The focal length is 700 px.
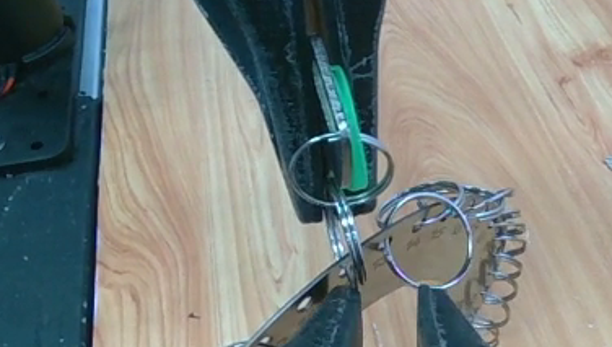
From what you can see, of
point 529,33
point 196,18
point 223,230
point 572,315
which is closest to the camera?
point 572,315

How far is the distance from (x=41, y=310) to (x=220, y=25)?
20.7 centimetres

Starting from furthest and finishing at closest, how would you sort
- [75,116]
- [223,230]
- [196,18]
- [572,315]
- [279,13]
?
[196,18] > [75,116] > [223,230] > [572,315] > [279,13]

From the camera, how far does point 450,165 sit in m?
0.35

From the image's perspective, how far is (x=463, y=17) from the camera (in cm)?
43.5

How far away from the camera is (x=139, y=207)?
35.1 centimetres

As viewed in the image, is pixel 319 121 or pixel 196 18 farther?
pixel 196 18

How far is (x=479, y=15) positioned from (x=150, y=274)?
0.839 ft

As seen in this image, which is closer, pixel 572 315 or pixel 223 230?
pixel 572 315

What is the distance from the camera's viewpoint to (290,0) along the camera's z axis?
0.376ft

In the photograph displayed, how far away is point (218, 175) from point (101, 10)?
0.549 ft

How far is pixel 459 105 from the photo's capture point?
382 mm

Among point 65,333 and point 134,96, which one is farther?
point 134,96

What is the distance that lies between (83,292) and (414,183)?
0.16 metres

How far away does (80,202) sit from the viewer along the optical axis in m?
0.35

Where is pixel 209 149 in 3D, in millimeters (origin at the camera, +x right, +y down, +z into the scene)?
(-49, -12, 375)

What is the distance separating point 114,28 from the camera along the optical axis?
452mm

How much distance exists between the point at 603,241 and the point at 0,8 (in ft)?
1.06

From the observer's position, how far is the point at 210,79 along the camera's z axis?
41.3 centimetres

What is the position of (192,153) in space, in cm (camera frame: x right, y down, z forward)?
(-5.7, -1.0, 37.4)

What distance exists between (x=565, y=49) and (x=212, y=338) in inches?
10.44

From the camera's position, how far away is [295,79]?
4.84 inches

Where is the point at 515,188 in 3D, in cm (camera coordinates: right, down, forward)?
(10.4, 0.7, 33.9)
